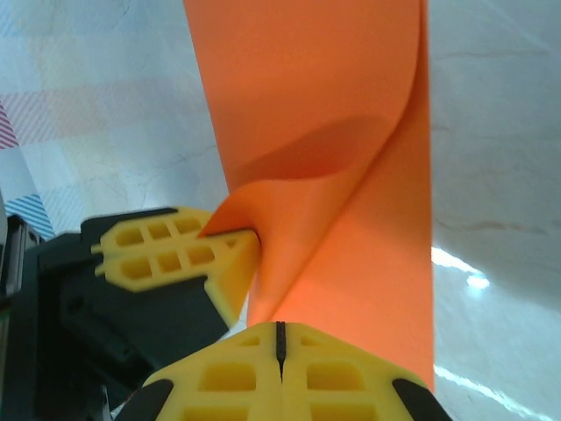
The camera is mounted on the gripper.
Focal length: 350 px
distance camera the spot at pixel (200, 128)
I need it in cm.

~16.5 centimetres

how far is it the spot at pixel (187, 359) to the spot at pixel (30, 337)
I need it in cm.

~6.4 centimetres

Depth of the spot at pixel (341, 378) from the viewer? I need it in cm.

~7.1 centimetres

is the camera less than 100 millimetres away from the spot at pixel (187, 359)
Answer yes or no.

yes

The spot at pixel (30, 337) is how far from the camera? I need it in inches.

~4.0 inches

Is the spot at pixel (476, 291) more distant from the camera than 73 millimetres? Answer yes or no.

yes

